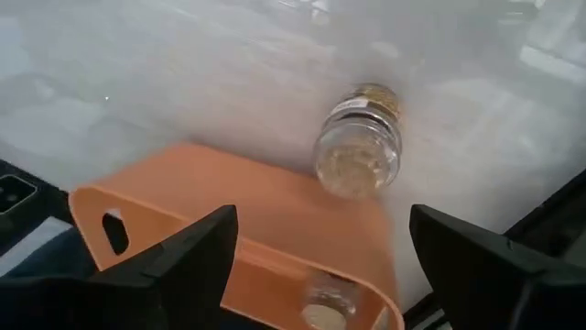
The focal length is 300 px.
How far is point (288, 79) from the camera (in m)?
0.179
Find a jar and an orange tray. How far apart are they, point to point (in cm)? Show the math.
Jar: pixel (357, 149), depth ≈ 12.4 cm
Orange tray: pixel (309, 230), depth ≈ 16.2 cm
Offset in the image plane ≈ 4.6 cm
Depth offset = 16.2 - 12.4 = 3.8 cm
Total distance = √(offset in the image plane² + depth offset²) = √(4.6² + 3.8²) = 6.0 cm
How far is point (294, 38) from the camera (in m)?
0.165
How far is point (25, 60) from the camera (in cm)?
24.2
